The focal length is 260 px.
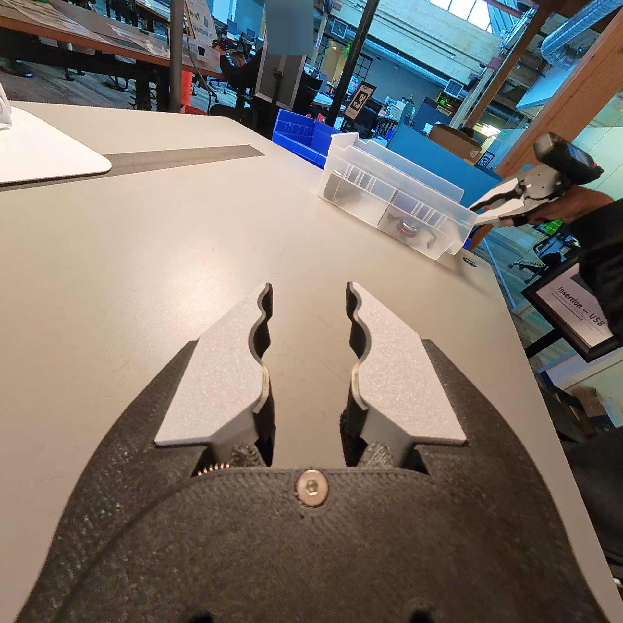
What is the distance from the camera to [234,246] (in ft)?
0.967

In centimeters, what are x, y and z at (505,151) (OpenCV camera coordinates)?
(302.0, -249.0, 406.5)

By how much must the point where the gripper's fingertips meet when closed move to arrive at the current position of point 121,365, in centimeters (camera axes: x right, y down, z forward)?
(-11.9, 4.9, 1.1)

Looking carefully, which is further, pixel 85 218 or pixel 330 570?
pixel 85 218

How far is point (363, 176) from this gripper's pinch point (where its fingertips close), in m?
0.385

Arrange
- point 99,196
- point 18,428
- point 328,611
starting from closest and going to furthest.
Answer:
point 328,611
point 18,428
point 99,196

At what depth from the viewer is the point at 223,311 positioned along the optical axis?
0.223m

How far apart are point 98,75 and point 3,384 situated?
16.389 feet

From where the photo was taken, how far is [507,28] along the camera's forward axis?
4.804 m

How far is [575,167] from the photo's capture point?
411 millimetres

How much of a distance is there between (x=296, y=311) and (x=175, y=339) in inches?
4.33

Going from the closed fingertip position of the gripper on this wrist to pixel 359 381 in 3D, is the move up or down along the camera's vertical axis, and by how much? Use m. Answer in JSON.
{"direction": "down", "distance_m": 0.036}

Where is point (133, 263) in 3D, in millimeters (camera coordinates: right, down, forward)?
(-152, -40, 222)

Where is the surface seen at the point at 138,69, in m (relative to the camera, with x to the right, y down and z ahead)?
(-1.009, -1.412, 1.526)

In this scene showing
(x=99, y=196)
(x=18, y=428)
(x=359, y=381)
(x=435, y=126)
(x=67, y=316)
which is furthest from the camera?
(x=435, y=126)

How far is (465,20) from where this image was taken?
195.13 inches

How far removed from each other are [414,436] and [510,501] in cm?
2.0

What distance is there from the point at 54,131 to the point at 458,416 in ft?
1.612

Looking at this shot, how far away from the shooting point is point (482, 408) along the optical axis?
0.228 feet

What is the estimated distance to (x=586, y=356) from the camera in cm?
57.7

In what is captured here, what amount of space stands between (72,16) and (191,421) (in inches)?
92.83

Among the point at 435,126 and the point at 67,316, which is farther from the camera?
the point at 435,126

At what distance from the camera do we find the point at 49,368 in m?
0.148

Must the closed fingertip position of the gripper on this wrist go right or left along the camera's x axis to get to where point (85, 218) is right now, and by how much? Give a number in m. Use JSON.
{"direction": "left", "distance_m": 0.206}

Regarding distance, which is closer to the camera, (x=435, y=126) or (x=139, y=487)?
(x=139, y=487)

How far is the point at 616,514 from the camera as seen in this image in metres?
0.220

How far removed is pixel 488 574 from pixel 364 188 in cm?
50.6
